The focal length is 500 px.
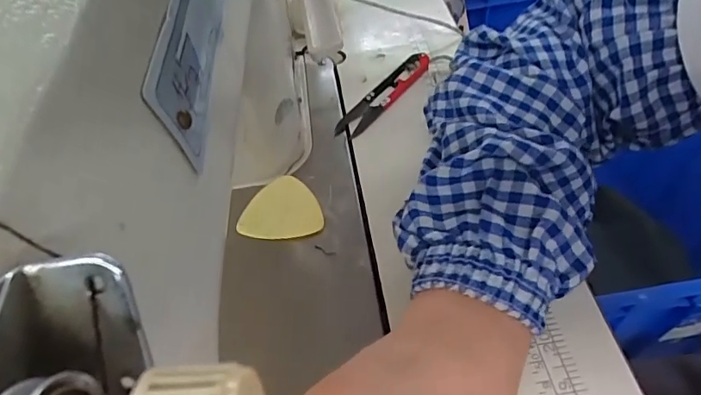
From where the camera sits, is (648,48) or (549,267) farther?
(648,48)

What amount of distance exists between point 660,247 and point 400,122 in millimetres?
895

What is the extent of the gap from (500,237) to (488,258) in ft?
0.04

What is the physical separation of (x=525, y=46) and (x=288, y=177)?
0.17 meters

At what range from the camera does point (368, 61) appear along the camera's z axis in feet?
1.41

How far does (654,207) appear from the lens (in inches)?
39.53

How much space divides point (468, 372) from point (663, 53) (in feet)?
0.65

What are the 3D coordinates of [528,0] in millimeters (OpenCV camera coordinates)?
(233, -258, 651)

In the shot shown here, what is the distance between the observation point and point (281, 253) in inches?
12.28

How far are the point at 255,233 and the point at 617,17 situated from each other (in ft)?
0.80

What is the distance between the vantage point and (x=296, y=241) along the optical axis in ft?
1.02

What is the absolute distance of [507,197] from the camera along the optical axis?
0.25 meters

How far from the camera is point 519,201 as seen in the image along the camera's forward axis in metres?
0.24

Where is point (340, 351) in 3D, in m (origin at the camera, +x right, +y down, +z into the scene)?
(-0.007, 0.102, 0.328)

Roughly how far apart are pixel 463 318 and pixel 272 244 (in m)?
0.14

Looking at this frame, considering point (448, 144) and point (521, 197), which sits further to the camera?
point (448, 144)

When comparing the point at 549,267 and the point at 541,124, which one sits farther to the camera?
the point at 541,124

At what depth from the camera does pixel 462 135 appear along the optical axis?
27.1 centimetres

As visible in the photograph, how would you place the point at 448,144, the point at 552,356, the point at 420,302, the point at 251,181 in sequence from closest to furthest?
1. the point at 420,302
2. the point at 552,356
3. the point at 448,144
4. the point at 251,181

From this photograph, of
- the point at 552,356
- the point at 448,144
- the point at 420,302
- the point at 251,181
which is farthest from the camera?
the point at 251,181

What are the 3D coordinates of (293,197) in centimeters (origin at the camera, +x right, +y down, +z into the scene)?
(-3.8, 0.0, 33.3)

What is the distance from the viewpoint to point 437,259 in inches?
9.14

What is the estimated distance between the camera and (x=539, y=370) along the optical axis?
25.1 cm
